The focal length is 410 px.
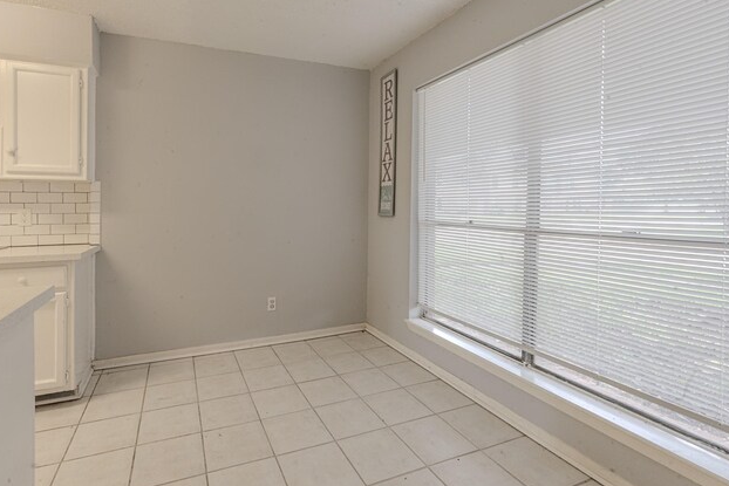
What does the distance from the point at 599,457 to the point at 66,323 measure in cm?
294

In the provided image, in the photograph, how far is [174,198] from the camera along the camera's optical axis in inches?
123

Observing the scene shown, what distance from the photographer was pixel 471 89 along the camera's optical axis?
2.55m

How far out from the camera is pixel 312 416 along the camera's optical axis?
91.1 inches

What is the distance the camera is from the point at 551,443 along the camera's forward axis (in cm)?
200

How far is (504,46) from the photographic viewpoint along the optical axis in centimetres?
226

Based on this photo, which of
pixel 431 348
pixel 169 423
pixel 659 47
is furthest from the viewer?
pixel 431 348

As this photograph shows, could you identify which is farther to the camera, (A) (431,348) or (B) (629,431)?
(A) (431,348)

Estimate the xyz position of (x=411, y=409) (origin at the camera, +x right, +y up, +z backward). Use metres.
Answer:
(0.28, -0.98, -2.40)

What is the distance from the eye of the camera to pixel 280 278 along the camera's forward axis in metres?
3.52

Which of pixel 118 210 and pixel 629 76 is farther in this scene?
pixel 118 210

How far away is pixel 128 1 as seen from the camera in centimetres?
247

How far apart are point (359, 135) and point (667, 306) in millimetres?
2788

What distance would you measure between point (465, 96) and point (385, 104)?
3.43ft

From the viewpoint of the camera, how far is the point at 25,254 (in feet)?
7.61

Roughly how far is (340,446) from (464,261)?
4.39 ft

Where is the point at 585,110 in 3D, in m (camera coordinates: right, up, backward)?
(1.00, 0.60, -1.85)

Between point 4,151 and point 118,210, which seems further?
point 118,210

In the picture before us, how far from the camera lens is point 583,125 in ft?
6.12

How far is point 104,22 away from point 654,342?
365cm

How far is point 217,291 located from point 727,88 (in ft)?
10.6

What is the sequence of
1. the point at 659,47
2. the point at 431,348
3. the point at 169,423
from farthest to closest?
the point at 431,348 > the point at 169,423 > the point at 659,47

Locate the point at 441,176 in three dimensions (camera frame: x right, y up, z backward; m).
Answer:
(0.54, 0.47, -2.88)
